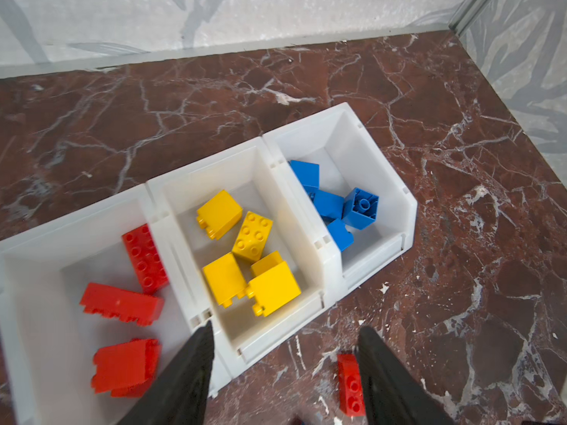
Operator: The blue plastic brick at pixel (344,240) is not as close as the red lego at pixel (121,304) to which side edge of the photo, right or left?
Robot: left
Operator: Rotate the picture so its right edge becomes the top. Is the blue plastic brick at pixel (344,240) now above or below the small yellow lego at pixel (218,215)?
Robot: above
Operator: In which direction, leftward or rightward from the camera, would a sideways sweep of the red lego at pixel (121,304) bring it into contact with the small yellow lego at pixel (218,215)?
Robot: rightward
